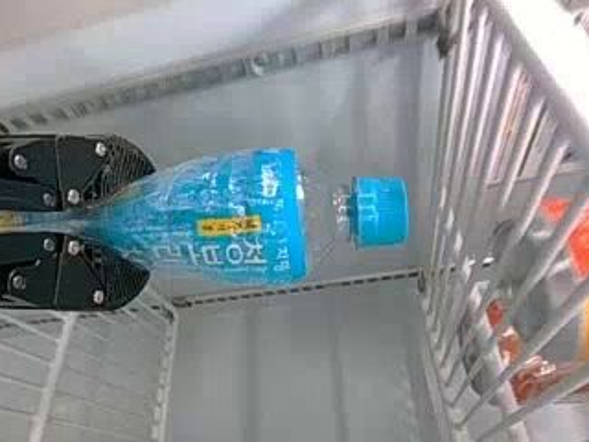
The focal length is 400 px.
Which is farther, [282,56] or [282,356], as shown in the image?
[282,356]

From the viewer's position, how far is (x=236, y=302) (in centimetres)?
45.4

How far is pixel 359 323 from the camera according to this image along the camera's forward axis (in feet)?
1.41

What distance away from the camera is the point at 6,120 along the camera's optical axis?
0.764 ft

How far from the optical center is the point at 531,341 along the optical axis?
0.15m

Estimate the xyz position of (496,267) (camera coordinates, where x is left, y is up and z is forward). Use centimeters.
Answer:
(-8.6, -2.0, 17.5)

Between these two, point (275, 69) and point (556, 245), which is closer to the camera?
point (556, 245)

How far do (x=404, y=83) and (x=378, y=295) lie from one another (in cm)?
26.2

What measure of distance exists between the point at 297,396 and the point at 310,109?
297 mm

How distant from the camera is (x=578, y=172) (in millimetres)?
303

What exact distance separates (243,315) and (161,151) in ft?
0.81

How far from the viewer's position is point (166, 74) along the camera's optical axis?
0.709 feet

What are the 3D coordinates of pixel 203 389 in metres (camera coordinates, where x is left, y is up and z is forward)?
(0.098, -0.180, 0.422)

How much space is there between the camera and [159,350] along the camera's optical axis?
42.8 cm

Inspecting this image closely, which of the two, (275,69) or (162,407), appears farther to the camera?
(162,407)

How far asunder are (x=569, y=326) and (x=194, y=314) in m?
0.39

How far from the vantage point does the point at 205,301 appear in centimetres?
45.7
